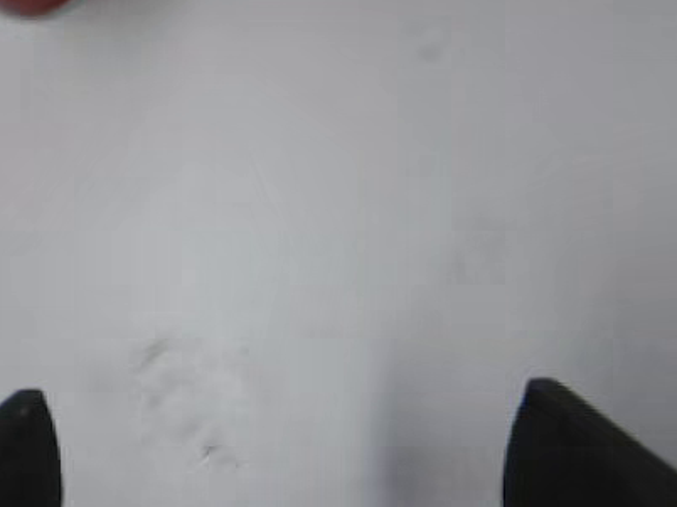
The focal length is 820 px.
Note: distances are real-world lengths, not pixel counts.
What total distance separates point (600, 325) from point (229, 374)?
122 mm

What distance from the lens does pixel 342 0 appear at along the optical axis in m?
0.29

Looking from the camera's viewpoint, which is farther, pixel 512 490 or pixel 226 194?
pixel 226 194

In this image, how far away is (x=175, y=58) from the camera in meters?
0.29

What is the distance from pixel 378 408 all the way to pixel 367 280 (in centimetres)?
4.3

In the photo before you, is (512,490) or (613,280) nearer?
(512,490)

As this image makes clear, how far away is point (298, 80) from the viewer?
28.8 centimetres

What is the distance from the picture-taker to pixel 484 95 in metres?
0.28

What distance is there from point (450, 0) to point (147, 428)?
0.586 feet

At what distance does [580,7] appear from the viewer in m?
0.28

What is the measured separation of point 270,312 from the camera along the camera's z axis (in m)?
0.28

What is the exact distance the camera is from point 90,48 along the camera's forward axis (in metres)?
0.30

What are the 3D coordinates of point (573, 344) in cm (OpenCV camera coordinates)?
(7.5, 2.9, 26.8)

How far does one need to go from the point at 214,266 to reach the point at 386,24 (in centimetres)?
10.2

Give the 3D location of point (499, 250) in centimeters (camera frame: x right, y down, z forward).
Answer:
(5.2, -0.1, 27.4)

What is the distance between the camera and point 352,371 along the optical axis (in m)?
0.28

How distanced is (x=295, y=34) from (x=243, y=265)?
0.269ft

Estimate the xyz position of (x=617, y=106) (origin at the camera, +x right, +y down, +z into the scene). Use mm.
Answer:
(89, -47, 274)

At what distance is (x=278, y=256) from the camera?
28.3 cm
